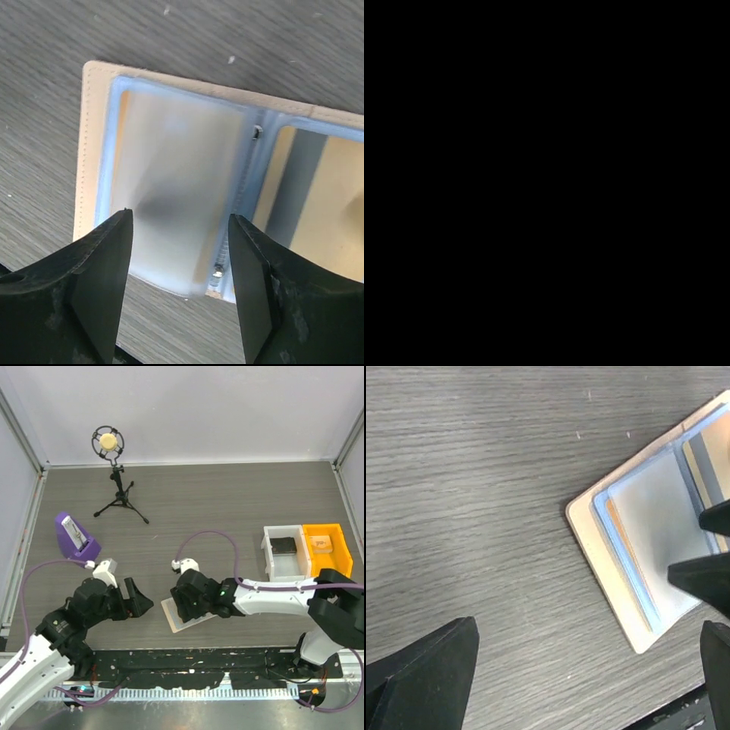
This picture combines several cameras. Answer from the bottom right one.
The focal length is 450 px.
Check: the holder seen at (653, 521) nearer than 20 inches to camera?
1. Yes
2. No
1
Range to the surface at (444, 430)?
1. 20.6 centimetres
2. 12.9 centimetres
1
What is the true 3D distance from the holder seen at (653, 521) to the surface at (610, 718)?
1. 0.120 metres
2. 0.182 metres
1
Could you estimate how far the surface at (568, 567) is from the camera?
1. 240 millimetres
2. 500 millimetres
1
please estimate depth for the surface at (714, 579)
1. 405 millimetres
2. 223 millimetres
2
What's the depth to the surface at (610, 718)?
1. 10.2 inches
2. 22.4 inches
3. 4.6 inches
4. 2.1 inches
1
